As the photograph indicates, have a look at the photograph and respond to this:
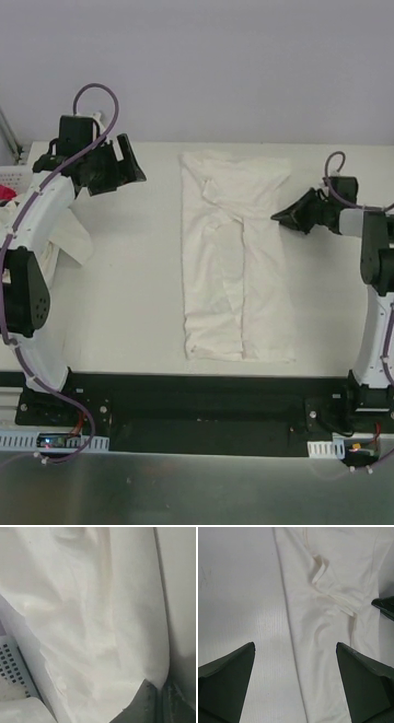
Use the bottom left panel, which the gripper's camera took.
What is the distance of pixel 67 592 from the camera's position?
21.4cm

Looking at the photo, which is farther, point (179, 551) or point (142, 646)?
point (142, 646)

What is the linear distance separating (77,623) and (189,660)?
0.099m

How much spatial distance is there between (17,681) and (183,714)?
630 mm

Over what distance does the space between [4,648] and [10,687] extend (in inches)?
3.15

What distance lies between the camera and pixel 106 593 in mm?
153

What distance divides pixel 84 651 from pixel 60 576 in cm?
5.0

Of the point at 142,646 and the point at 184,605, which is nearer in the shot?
the point at 184,605

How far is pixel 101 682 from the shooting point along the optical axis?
20.0 cm

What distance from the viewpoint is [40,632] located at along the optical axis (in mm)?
245

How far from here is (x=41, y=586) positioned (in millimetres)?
238

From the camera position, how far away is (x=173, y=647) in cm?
12.9

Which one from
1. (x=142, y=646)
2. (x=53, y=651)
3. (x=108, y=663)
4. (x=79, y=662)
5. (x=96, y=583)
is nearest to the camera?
(x=142, y=646)

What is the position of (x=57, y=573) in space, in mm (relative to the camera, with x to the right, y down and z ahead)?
(-25, -33, 217)

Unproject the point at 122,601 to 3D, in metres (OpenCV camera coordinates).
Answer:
(0.011, -0.010, 0.137)

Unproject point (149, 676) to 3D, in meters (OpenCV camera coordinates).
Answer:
(0.023, 0.023, 0.137)

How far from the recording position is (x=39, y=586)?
23.9 cm

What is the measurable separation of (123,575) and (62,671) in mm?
138

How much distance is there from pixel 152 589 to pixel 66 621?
4.15 inches

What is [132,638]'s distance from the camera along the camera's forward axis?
0.138m

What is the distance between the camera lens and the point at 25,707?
24.36 inches

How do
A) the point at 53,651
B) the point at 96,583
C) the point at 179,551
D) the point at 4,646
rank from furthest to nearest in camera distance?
the point at 4,646, the point at 53,651, the point at 96,583, the point at 179,551

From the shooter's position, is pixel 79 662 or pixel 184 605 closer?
pixel 184 605
